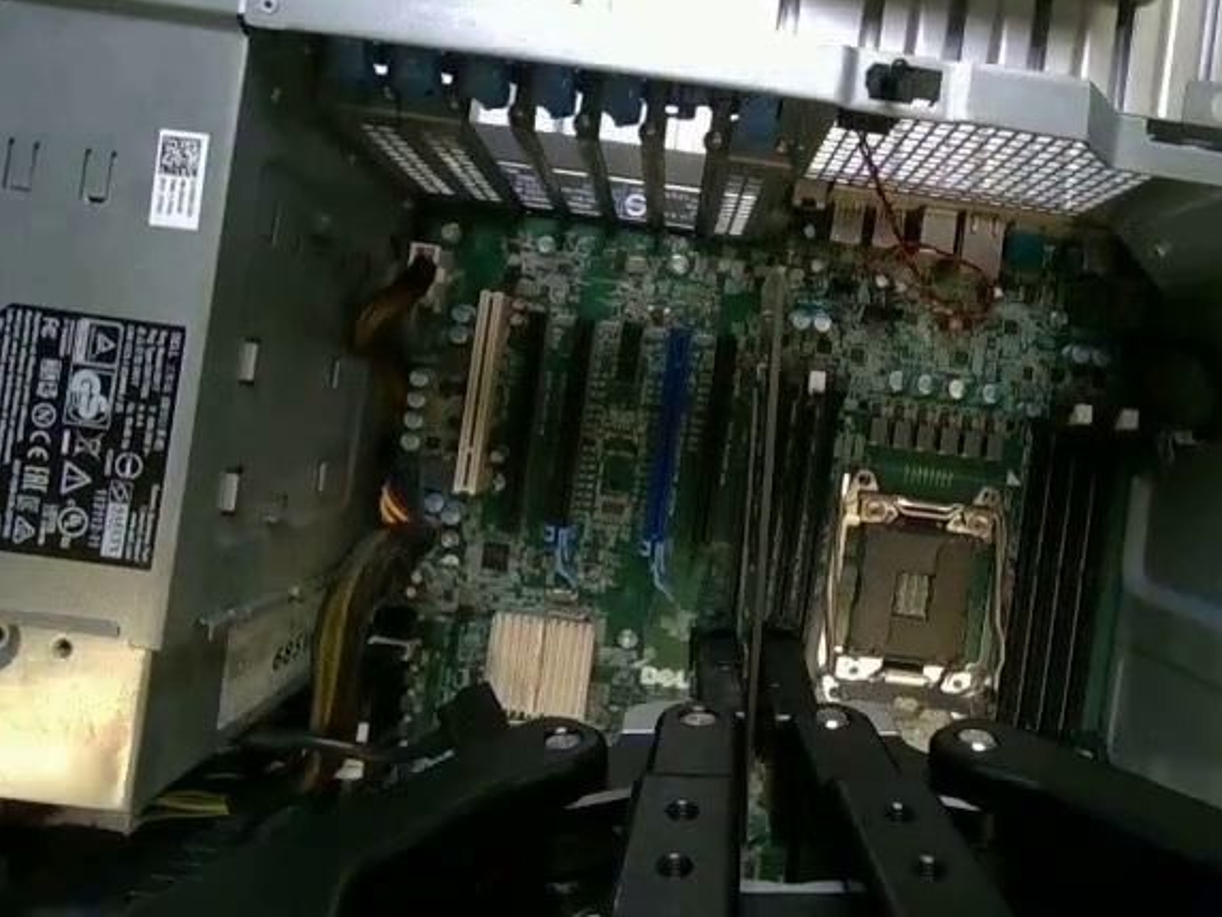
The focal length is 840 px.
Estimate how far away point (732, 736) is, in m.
0.109
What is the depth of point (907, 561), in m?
0.365
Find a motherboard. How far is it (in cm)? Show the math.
Location: (660, 425)
Edges: (391, 475), (1026, 478)
Span in the image = √((1026 - 391)² + (478 - 475)²) = 635 px
Actual span ≈ 27.1 cm
Distance from the camera = focal length × actual span / span in the image = 840 × 27.1 / 635 = 35.8 cm
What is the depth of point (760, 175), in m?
0.270
